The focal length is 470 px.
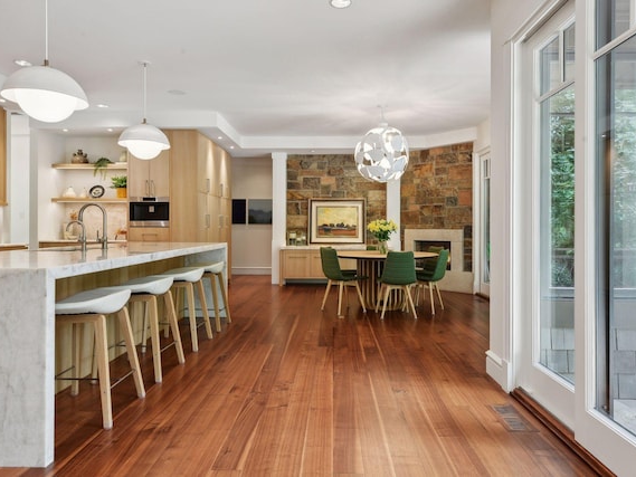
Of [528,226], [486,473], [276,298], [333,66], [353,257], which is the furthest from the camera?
[276,298]

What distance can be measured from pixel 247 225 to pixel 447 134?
15.5 feet

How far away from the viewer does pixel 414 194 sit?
8.53m

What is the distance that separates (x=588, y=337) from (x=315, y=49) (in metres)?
3.42

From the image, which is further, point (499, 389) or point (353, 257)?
point (353, 257)

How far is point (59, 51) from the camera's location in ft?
14.8

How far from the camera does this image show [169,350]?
3.98 meters

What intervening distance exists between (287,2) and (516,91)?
1.78 meters

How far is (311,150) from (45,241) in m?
4.61

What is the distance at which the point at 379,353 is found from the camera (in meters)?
3.85

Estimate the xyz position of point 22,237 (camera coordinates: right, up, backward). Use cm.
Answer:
(-386, 1, -616)

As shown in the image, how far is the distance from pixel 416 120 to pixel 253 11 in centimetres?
400

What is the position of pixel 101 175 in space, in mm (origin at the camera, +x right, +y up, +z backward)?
(-3487, 1007, -7552)

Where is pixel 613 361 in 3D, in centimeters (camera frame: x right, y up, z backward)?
(123, -51, -192)

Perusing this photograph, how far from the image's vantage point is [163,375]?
128 inches

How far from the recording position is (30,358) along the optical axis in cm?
200

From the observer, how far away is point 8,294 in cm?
200

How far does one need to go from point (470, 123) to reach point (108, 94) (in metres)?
5.23

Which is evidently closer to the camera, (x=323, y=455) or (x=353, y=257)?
(x=323, y=455)

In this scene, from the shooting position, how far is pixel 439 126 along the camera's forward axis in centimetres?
752

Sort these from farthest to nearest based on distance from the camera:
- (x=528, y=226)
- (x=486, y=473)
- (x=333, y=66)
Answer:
(x=333, y=66) > (x=528, y=226) > (x=486, y=473)

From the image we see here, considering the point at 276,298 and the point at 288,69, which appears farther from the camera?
the point at 276,298

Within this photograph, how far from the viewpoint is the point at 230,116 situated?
7.01 m
